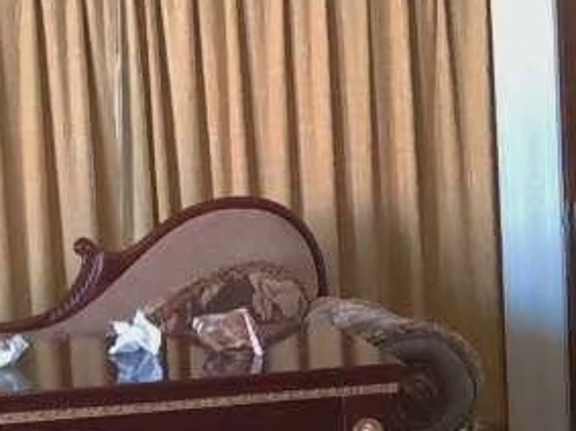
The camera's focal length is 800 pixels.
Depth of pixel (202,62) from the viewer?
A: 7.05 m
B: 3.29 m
B
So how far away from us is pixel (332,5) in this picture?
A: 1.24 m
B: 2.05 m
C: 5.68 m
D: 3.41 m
D
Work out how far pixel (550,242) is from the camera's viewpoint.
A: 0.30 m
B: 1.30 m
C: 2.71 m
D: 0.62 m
C
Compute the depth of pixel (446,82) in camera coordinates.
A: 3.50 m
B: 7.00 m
A
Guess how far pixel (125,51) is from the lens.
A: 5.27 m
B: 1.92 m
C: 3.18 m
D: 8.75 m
C
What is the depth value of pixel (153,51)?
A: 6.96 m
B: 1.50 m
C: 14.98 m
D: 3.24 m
D
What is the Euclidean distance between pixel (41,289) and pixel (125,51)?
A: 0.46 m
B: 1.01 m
B
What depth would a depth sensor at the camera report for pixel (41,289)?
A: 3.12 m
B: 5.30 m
A
